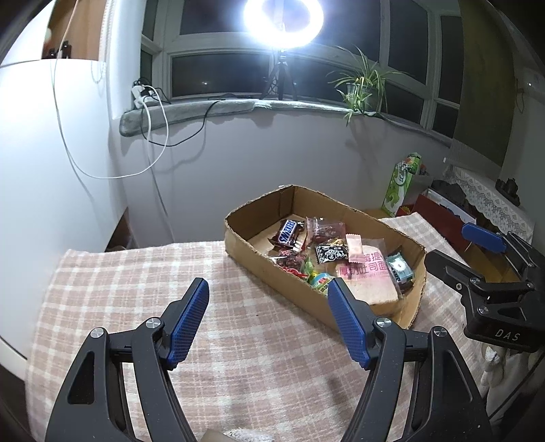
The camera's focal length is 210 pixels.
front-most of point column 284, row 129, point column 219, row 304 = Point column 219, row 304.
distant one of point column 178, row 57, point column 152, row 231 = Point column 178, row 57.
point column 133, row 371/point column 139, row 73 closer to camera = Point column 133, row 371.
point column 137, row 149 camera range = 0.54 meters.
